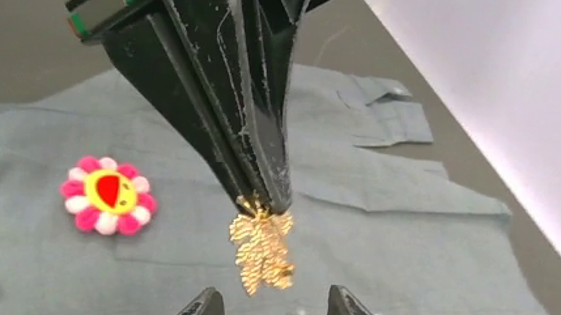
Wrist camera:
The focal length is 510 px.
> In a left-right flipped copy of this picture, which side would the small gold glittery brooch at (256,230) be on relative to the round plush flower brooch at (109,198), left or right?
A. left
B. right
A
> A gripper sweeps horizontally across the image from the right edge to the left edge. Which does it pass first, the small gold glittery brooch at (256,230) or the round plush flower brooch at (109,198)?
A. the round plush flower brooch
B. the small gold glittery brooch
B
> Which side of the photo is the garment at (1,302) not on, right or left?
A. right
B. left
A
> If the round plush flower brooch at (109,198) and the small gold glittery brooch at (256,230) were lined up directly in front of the lens without changing how far each is from it, which would be at least partly hidden, the small gold glittery brooch at (256,230) or the round plush flower brooch at (109,198)?
A. the round plush flower brooch
B. the small gold glittery brooch
A
